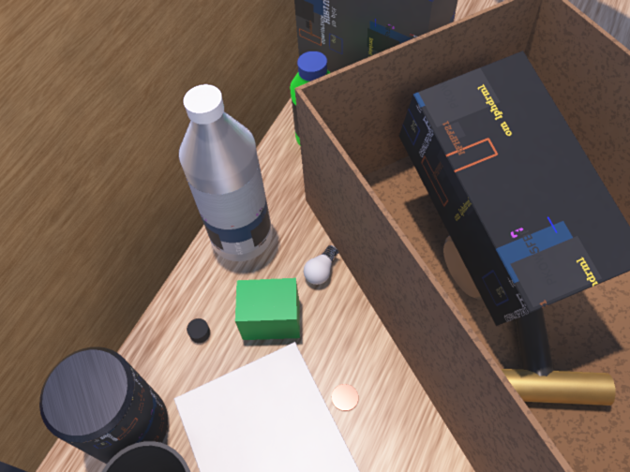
Depth to the box at column 516, row 189, please. Give it in cm. Format: JSON
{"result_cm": 46.0}
what depth is the block at column 267, row 309 at
Give it in cm. Format: JSON
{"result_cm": 53.4}
How far away does the bottle at column 225, row 177 sit from the point where this was shot (cm)? Format: JSON
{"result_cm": 49.2}
Give the depth of the spot at pixel column 336, row 91 relative to the camera. Give it in cm. Format: JSON
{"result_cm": 52.8}
what depth is the spot at pixel column 287, row 453 at
Give it in cm. Format: JSON
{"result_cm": 45.8}
The coin at column 345, row 397 vs the spot at pixel column 291, row 53: is the first one farther from the camera? Format: JSON
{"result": false}
How far does the spot at pixel column 518, row 125 lie from the point of view of this shot (cm)? Format: JSON
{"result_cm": 47.5}
whats closer to the camera the spot at pixel column 105, row 185 or the spot at pixel column 458, row 122
Format: JSON
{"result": "spot at pixel column 458, row 122"}
